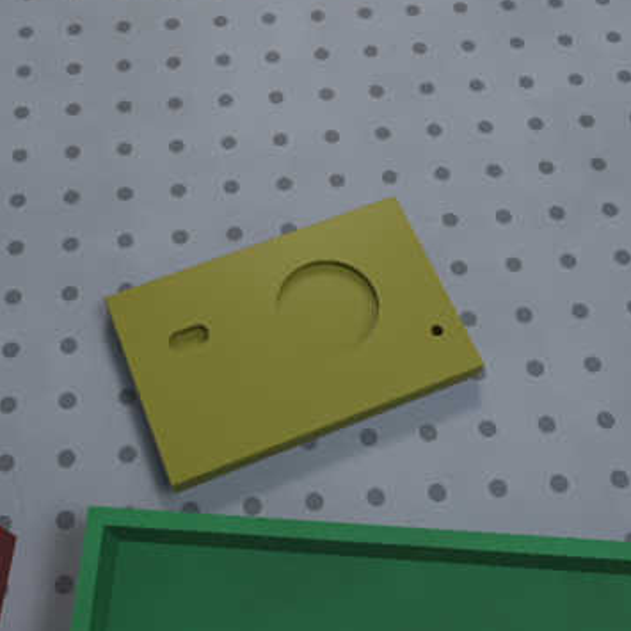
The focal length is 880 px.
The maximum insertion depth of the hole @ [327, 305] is 4 millimetres.
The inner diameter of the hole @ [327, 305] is 36 millimetres.
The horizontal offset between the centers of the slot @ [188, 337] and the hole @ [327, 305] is 50 millimetres.
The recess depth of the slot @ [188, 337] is 4 millimetres.
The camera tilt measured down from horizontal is 66°.
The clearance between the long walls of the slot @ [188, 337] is 8 millimetres.
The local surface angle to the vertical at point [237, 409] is 90°.
